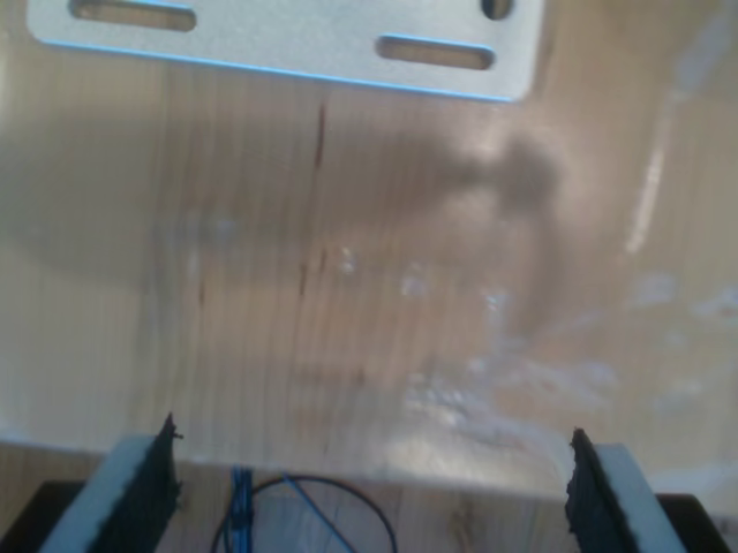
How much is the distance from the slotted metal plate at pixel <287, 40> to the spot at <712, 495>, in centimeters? 18.4 cm.
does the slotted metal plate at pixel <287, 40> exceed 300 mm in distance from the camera No.
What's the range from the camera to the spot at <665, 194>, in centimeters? 20.0 cm.
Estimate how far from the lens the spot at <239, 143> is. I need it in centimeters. 19.0 cm.
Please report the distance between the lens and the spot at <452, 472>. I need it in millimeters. 211 mm.
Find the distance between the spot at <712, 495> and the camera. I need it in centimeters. 21.8 cm.
